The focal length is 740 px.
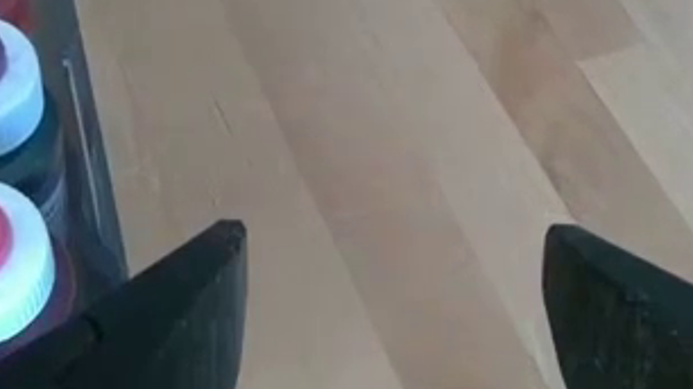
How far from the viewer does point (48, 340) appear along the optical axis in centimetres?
7.1

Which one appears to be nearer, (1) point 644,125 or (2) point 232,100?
(2) point 232,100

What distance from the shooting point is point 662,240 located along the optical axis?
0.940 ft

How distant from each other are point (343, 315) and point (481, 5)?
0.537ft

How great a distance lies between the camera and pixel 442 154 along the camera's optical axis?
283mm

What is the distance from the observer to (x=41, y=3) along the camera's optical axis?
0.175 metres

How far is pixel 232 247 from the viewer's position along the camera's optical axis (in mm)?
97

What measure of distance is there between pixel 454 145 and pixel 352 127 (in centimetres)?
4.1

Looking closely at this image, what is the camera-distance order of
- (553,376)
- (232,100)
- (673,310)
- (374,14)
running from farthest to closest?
(374,14) → (232,100) → (553,376) → (673,310)

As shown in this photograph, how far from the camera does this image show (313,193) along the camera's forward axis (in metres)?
0.261

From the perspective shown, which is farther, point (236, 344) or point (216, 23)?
point (216, 23)

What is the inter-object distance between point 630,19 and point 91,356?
1.109 feet

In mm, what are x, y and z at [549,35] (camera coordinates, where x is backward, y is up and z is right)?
(-330, 72, 91)

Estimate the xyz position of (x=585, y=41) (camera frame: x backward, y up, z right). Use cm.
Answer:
(-33.3, 7.0, 10.9)

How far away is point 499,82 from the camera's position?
30.9 centimetres

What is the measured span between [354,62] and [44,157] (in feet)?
0.528

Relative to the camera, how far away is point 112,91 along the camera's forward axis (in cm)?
26.1

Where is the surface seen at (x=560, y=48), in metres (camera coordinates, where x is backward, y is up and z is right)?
(-0.328, 0.066, 0.096)

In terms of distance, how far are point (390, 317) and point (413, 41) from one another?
123mm

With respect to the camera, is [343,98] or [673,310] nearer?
[673,310]

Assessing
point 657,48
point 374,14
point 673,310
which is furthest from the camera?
point 657,48

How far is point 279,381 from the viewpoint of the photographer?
0.227 meters

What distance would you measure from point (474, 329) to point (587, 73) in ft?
0.454
